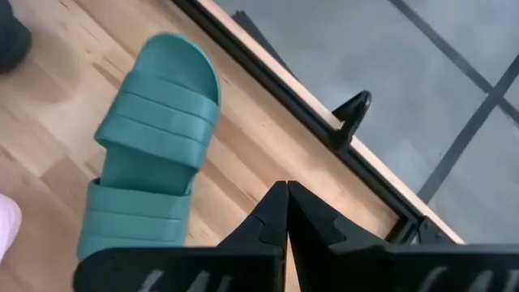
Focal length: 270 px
Prompt: Would cropping away the right half of this picture keep the teal-green slide at pixel [156, 130] in view?
Response: Yes.

Prompt: If the teal-green slide at pixel [156, 130] and the pale pink slide at pixel [10, 209] were both pushed leftward across the camera's view, which of the pale pink slide at pixel [10, 209] or the teal-green slide at pixel [156, 130] would be in the lead?
Response: The pale pink slide.

